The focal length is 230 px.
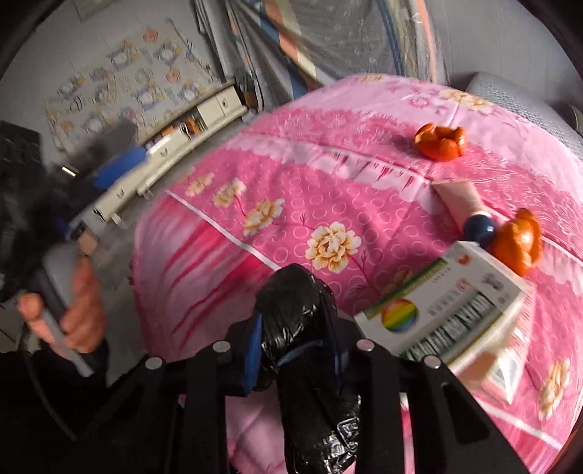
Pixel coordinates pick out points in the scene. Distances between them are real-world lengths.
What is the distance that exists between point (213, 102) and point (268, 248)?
2.370 m

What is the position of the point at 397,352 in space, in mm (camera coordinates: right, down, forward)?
(56, 60, 98)

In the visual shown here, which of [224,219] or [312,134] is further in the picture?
[312,134]

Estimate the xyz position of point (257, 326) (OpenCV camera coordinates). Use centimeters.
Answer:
(-1.5, 3.9, 9.3)

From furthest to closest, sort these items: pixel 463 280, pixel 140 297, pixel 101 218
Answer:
pixel 101 218
pixel 140 297
pixel 463 280

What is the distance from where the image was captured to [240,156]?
35.6 centimetres

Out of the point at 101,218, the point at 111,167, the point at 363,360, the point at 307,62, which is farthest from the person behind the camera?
the point at 101,218

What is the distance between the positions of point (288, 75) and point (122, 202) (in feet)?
6.076

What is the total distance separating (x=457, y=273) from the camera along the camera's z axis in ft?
0.368

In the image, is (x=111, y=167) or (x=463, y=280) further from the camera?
(x=111, y=167)

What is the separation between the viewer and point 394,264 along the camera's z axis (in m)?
0.168

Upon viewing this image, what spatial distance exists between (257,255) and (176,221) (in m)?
0.169

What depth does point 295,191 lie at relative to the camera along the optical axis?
10.07 inches

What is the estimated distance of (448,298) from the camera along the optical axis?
10.5cm

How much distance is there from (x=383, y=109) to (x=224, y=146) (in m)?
0.311

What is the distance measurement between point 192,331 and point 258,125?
1.321 feet

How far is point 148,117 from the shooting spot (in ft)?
5.344

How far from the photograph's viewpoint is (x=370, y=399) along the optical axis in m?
0.051

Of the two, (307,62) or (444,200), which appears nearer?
(444,200)

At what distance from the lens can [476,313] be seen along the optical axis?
87mm

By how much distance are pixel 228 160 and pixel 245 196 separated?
0.128 metres

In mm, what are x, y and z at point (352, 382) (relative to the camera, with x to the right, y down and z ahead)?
(21, 49, 63)

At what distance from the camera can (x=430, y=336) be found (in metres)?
0.095
